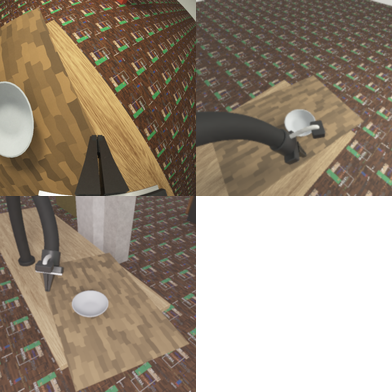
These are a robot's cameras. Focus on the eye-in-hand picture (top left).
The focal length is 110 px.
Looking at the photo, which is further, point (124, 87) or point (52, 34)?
point (124, 87)

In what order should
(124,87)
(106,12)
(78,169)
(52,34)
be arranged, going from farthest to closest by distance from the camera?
(106,12) → (124,87) → (52,34) → (78,169)

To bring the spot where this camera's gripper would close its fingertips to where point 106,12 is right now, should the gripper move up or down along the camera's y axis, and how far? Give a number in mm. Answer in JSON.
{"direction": "up", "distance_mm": 1059}

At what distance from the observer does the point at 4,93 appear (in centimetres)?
16.1

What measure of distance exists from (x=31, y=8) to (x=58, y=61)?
55.92 inches

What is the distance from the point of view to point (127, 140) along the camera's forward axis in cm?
21.4

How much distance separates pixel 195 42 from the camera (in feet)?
4.627

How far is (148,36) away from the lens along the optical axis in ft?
3.460

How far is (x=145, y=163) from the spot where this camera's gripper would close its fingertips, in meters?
0.189

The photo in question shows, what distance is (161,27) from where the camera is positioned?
1.157 metres

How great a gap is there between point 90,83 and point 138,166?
22.9cm

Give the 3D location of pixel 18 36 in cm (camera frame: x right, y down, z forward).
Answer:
(-20.4, -16.1, 19.0)

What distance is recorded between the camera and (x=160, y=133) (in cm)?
93.3

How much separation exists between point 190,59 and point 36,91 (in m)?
2.032

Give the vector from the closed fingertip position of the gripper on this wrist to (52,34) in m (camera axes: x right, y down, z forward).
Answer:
(-0.105, -0.202, 0.081)

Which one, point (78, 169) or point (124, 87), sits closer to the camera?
point (78, 169)

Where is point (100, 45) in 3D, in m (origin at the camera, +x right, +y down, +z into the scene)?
(0.023, -0.485, 0.909)

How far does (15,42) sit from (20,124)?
206 mm

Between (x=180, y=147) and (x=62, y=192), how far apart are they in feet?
4.799

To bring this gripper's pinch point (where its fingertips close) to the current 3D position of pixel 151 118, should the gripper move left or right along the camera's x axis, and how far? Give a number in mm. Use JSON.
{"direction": "right", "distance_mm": 513}

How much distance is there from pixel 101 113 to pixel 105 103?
2.0 centimetres

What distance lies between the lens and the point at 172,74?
105.6cm

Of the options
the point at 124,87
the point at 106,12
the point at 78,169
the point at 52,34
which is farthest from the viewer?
the point at 106,12

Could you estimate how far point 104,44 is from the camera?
0.918 meters

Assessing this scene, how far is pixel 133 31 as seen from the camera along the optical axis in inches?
40.01

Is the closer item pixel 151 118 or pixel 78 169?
pixel 78 169

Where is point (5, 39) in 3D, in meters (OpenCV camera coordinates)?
(-0.246, -0.161, 0.181)
